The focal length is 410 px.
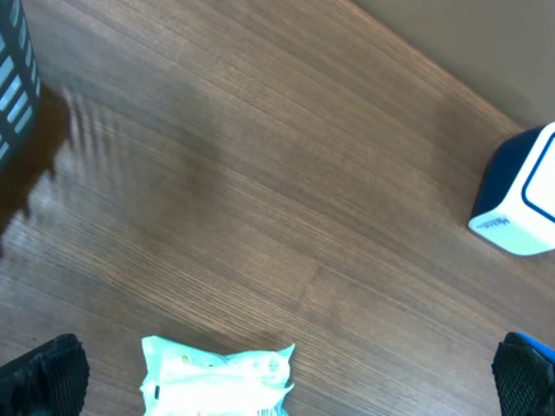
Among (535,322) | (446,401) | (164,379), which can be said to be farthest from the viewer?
(535,322)

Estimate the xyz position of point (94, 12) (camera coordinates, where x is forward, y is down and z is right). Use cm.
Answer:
(37.5, -17.6, -16.4)

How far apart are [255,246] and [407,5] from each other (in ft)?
1.00

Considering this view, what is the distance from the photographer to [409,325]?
0.41 meters

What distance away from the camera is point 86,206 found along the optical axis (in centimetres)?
34.4

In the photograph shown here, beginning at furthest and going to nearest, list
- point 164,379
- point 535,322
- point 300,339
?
point 535,322 → point 300,339 → point 164,379

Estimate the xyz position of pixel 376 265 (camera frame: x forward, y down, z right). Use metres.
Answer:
(0.409, 0.058, 0.099)

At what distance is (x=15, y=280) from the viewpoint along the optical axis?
32.0 centimetres

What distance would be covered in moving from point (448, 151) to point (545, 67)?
128 mm

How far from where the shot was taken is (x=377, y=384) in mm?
387

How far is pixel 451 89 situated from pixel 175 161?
1.074ft

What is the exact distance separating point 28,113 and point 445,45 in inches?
16.44

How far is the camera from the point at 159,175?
1.196 ft

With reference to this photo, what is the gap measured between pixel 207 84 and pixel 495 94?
13.34 inches

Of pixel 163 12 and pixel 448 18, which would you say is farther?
pixel 448 18

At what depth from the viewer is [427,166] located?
0.45 m

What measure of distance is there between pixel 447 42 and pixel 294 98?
191mm

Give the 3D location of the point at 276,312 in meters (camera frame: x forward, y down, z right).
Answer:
(0.372, 0.094, -0.001)

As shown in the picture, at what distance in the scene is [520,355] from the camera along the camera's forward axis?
0.274 feet

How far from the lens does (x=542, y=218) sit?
39.7cm

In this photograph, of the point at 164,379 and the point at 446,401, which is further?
the point at 446,401

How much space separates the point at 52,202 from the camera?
337 mm

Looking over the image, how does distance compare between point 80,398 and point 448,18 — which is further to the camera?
point 448,18
